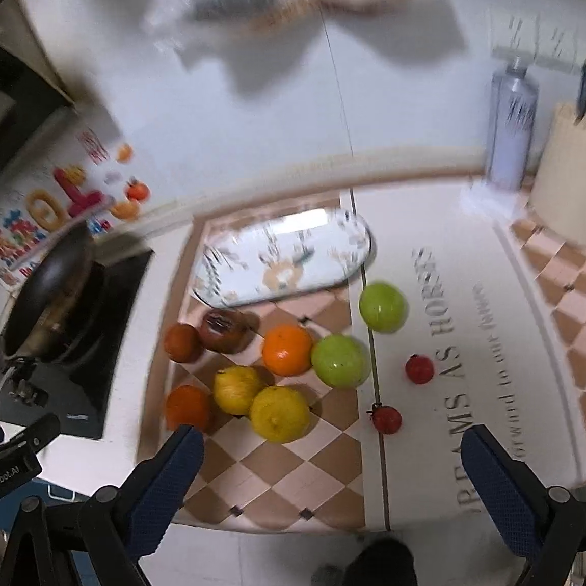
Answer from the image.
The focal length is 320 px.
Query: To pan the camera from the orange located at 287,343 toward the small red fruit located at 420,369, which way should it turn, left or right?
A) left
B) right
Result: B) right
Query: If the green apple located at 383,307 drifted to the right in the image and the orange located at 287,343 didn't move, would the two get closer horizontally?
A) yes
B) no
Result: B) no
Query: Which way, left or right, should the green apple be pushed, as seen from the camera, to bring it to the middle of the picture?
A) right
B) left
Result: B) left
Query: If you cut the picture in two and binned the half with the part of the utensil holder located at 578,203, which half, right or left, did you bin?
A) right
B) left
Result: A) right
